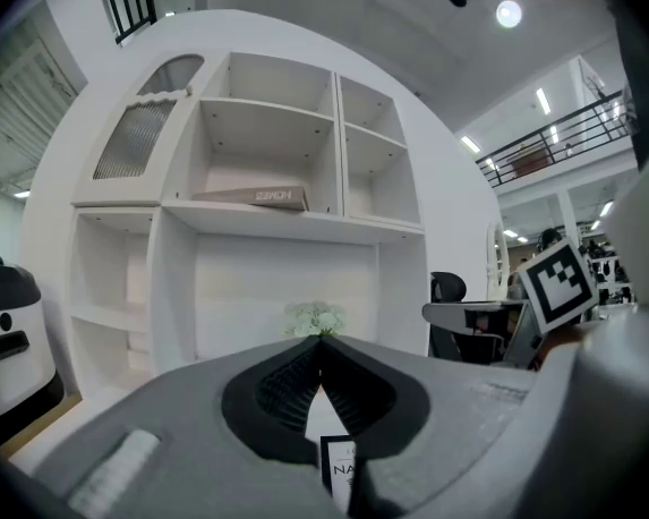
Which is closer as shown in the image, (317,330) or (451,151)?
(317,330)

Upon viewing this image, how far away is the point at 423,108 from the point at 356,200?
141.8 cm

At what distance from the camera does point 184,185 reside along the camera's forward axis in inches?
13.44

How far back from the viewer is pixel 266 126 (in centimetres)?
42.9

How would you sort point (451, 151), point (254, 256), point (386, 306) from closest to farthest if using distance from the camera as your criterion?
point (254, 256) < point (386, 306) < point (451, 151)

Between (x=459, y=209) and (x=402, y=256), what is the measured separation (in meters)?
0.894

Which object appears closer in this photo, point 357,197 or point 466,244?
point 357,197

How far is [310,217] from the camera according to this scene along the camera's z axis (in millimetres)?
371

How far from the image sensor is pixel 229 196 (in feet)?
1.063

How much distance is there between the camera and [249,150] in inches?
20.90

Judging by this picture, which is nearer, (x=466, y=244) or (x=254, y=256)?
(x=254, y=256)

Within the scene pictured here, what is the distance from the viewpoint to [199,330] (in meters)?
0.471

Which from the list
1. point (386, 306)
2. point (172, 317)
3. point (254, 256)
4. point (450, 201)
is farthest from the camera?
point (450, 201)

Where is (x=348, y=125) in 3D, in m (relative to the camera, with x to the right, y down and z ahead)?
(0.074, -0.410, 0.436)

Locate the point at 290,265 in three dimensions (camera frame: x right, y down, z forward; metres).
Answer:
(-0.120, 0.022, 0.597)

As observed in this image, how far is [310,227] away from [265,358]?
1.298 ft

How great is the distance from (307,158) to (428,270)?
59.0 centimetres

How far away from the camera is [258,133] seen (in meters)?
0.455

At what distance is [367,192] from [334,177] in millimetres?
368

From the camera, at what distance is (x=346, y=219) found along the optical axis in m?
0.401

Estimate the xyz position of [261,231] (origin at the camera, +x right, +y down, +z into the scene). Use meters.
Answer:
(-0.192, -0.084, 0.495)

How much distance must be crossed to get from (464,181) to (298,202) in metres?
1.598

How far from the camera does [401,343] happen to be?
0.560 metres
